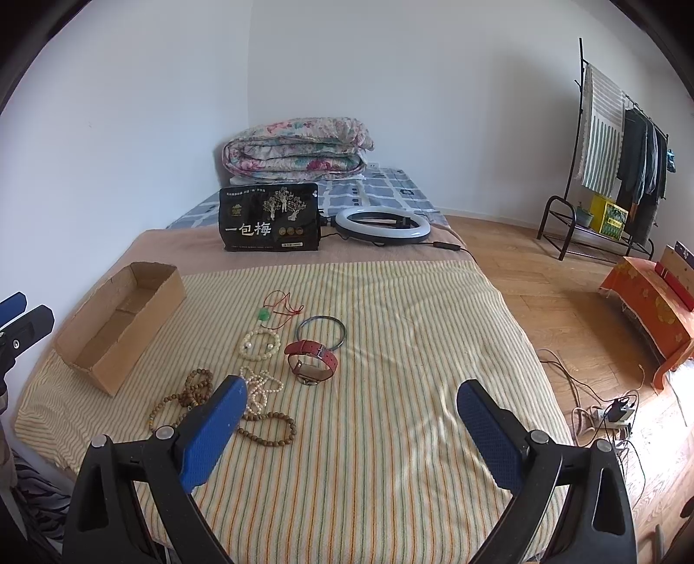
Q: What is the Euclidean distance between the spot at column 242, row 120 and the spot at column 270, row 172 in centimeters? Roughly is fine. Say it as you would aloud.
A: fifty-seven centimetres
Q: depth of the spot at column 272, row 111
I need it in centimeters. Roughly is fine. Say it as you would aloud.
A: one hundred thirty-four centimetres
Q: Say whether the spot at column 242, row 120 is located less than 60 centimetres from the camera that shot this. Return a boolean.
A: false
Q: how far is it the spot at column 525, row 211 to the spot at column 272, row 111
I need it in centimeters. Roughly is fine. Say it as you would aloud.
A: one hundred ninety-eight centimetres
